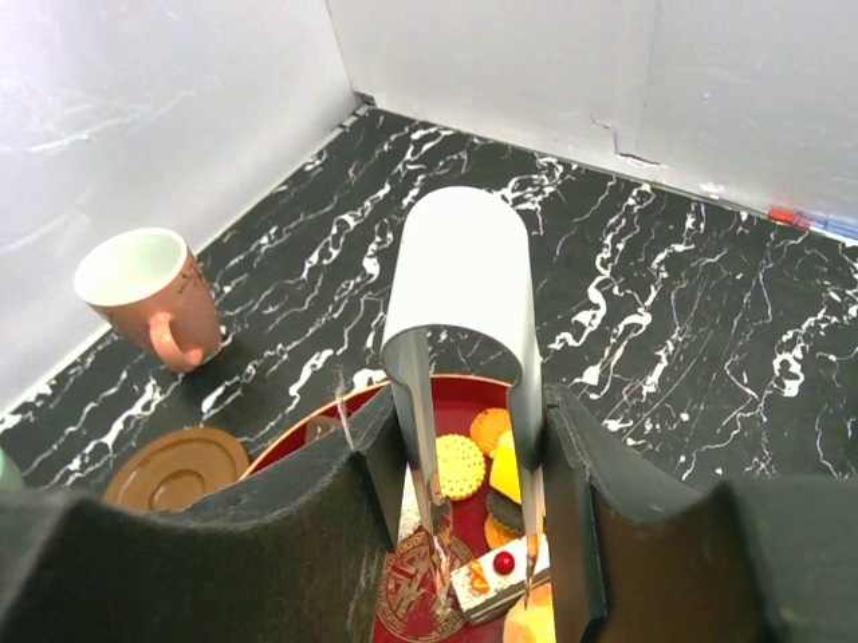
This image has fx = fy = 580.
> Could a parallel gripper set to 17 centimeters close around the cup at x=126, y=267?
yes
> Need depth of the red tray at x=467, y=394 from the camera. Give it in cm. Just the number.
46
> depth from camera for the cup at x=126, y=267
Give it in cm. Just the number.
46
